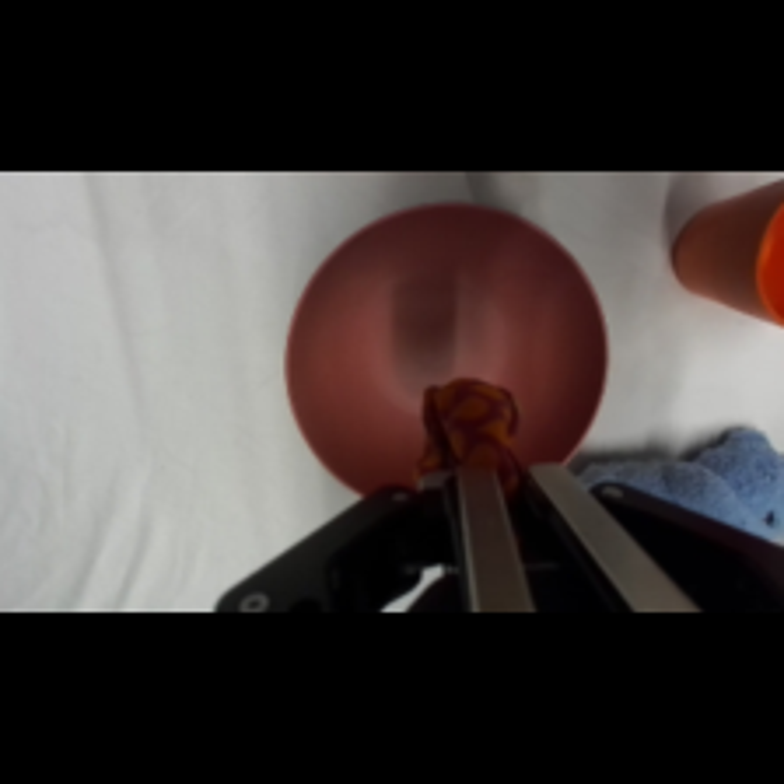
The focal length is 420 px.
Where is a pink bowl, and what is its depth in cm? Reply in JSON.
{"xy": [376, 316], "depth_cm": 27.0}
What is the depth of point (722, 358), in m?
0.280
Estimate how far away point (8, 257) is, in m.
0.269
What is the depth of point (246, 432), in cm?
30.2
